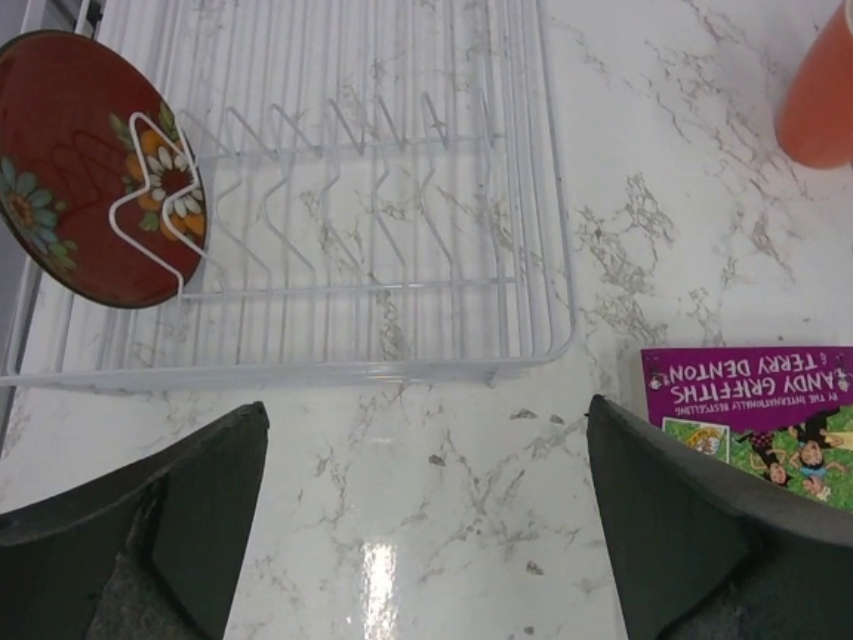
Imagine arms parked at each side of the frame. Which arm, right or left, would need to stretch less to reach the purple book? Right.
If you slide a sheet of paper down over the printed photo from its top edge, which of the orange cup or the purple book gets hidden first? The orange cup.
